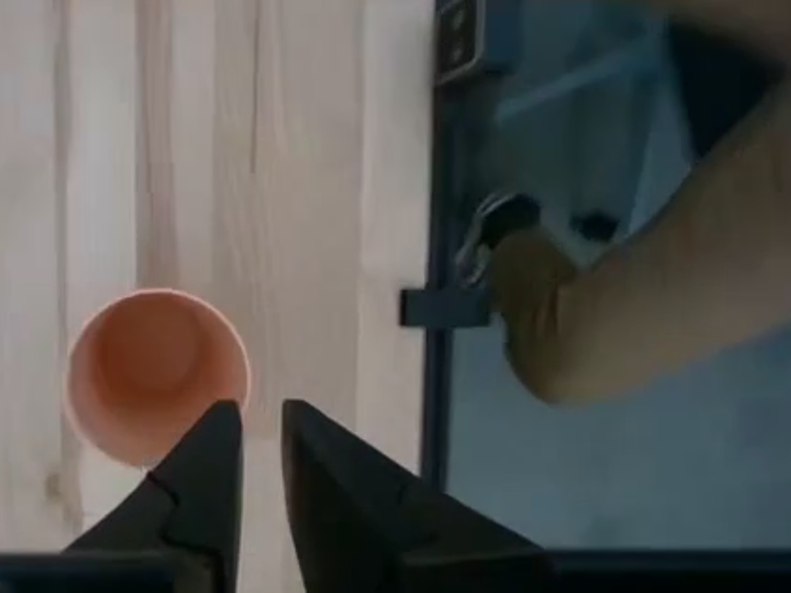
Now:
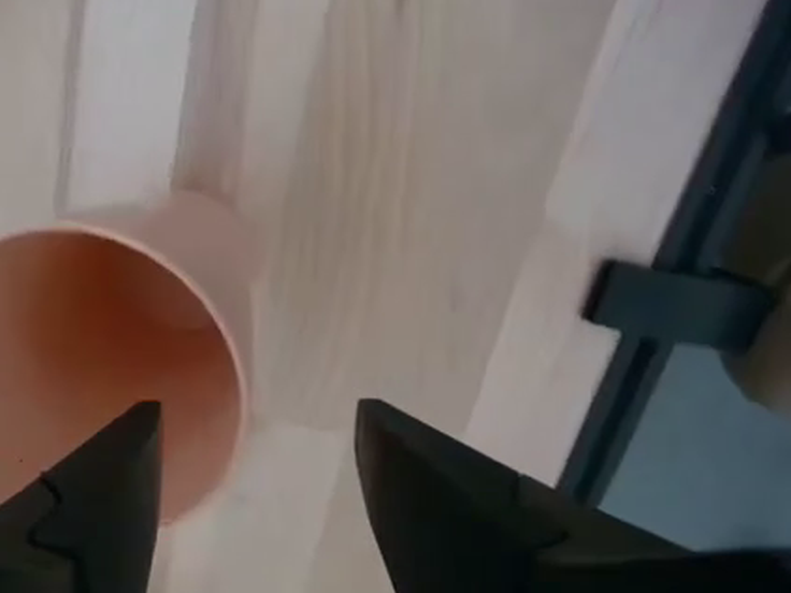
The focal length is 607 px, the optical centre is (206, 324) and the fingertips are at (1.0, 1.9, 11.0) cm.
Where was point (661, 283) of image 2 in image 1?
[434, 294]
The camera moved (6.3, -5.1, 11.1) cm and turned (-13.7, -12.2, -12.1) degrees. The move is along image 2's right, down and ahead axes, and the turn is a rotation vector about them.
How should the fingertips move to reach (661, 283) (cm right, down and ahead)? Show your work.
Match in image 1: (434, 294)
Lens distortion: small
With the camera's turn undone = (434, 294) rotated by (13.7, 12.2, 12.1) degrees = (626, 204)
Disparity in y = 204 - 283 = -79 px
Pixels from centre = 204 - 324 = -120 px
Depth = (focal length · move down - pixels from centre · move ahead) / disparity = (607 · (-5.1) - (-120) · 11.1) / (-79) = (-3095.7 - (-1332)) / (-79) = -1763.7 / (-79) = 22.3 cm
Right of the camera ≈ 16.9 cm
Down from the camera ≈ -1.5 cm
Offset = (right, down, depth) - fingertips = (16.9, -1.5, 22.3) - (1.0, 1.9, 11.0) = (15.9, -3.4, 11.3) cm
Would the fingertips close on that exact spot? no
